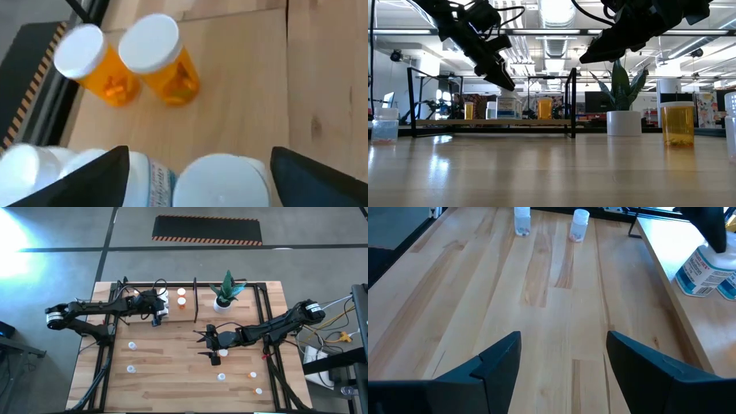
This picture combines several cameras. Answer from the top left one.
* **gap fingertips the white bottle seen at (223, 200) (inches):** 0.8
